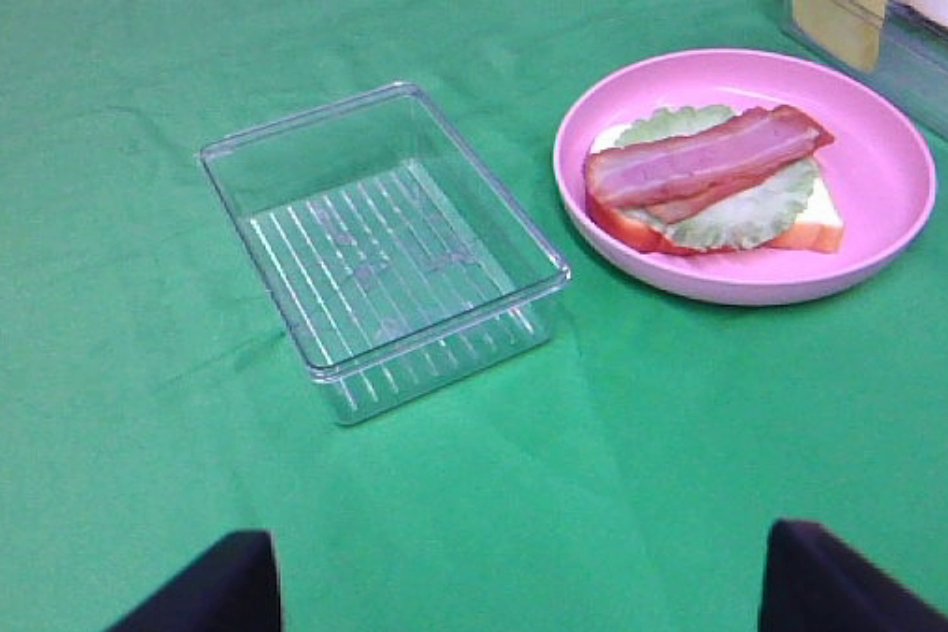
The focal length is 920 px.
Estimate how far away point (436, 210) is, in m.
0.544
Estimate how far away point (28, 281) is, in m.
0.515
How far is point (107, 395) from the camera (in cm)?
46.0
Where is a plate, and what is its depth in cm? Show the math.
Position in the image: (879, 169)
Edges: (556, 176), (935, 176)
Size in pixels = 935 - 556 = 379 px
Physical size: about 20.7 cm
Depth = focal length * physical size / size in pixels = 920 * 20.7 / 379 = 50.2 cm
